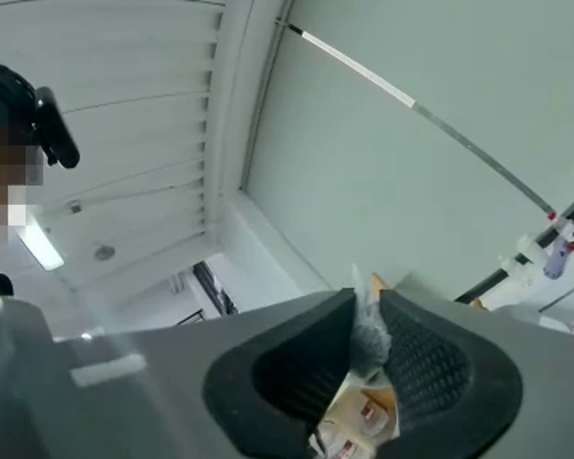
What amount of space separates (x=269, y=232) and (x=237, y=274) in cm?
121.7

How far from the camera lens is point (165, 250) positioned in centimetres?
329.2

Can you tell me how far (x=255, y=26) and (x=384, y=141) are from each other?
1.29 m

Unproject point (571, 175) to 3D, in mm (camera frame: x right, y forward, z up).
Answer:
(1111, 513, 151)

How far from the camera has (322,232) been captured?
6.407 ft

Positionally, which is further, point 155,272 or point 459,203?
point 155,272

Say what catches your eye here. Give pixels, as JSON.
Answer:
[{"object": "tea bag", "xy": [374, 416]}]

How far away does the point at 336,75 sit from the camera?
1.23 metres

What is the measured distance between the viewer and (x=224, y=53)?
1584 millimetres

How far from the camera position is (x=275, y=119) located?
1846mm

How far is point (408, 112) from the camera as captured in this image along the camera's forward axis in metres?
0.98

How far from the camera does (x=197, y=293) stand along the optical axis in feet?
25.89

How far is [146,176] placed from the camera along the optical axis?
2283mm

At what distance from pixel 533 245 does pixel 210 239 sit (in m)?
3.47

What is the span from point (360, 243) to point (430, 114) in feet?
3.33

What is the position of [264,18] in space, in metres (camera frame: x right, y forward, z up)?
(-0.273, 1.379, 1.465)

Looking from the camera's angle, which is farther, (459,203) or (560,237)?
(459,203)
